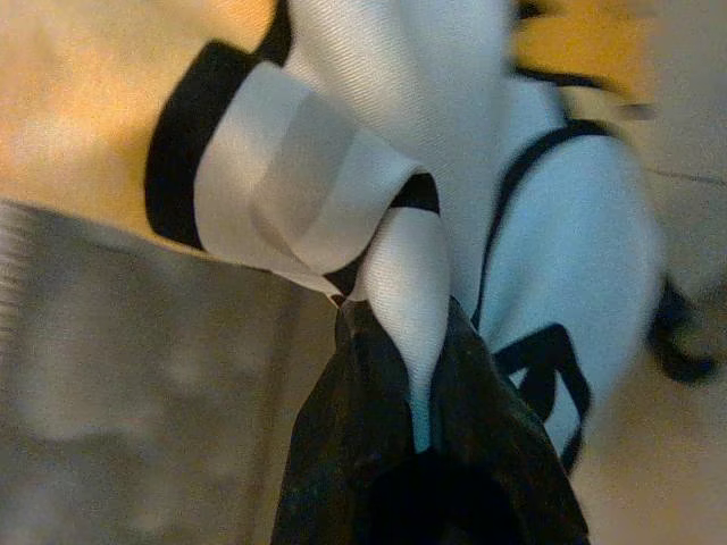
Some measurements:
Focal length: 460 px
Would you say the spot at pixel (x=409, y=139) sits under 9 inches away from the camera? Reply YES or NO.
YES
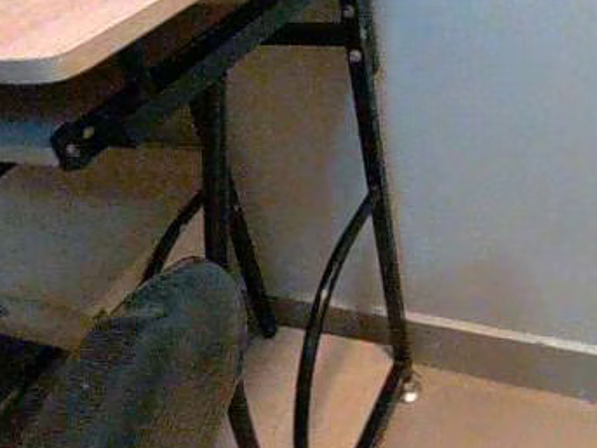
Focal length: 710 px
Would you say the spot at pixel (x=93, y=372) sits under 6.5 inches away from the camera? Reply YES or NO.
YES
